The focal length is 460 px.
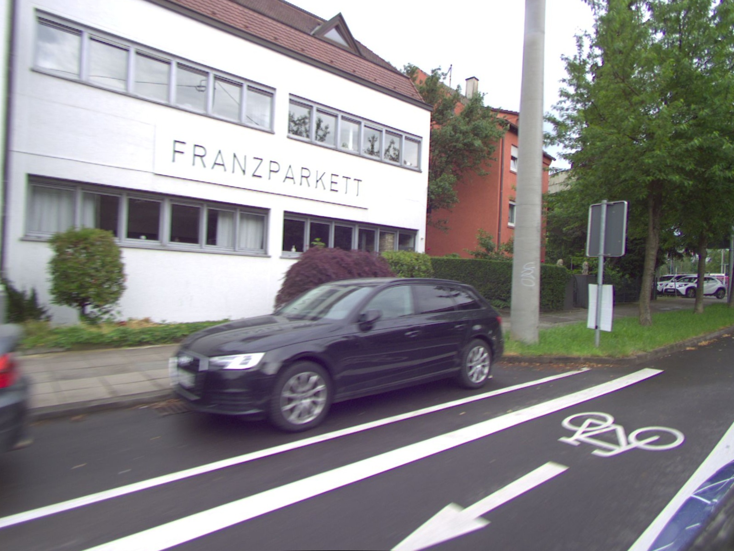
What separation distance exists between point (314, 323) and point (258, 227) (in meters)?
11.2

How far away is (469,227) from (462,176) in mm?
2862

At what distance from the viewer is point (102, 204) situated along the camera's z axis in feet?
55.3

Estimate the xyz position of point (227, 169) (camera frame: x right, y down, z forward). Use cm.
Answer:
(-430, -316, 1378)

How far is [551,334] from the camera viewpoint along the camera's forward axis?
9.36 meters

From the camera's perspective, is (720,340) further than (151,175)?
No

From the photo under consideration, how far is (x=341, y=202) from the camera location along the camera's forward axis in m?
16.7

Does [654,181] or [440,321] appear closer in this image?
[440,321]

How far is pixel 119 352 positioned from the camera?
23.1 feet

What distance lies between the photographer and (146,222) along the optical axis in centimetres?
1793

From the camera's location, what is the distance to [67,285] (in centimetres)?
879

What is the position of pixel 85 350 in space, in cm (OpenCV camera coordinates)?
(-453, 115, 706)

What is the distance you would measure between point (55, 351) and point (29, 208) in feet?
19.1

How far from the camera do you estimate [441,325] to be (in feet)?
18.9

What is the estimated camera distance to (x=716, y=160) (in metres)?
11.4

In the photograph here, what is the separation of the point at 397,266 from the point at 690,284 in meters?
26.6

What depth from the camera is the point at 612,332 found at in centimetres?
1006

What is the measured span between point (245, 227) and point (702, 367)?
40.1ft

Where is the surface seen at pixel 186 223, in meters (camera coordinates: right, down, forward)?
(-7.72, -2.14, 19.02)

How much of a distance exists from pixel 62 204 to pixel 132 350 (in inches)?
262

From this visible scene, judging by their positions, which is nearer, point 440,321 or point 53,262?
point 440,321

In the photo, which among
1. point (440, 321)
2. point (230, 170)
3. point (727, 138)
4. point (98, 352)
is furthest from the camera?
point (230, 170)

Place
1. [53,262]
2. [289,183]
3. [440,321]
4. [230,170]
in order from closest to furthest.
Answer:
[440,321] < [53,262] < [230,170] < [289,183]
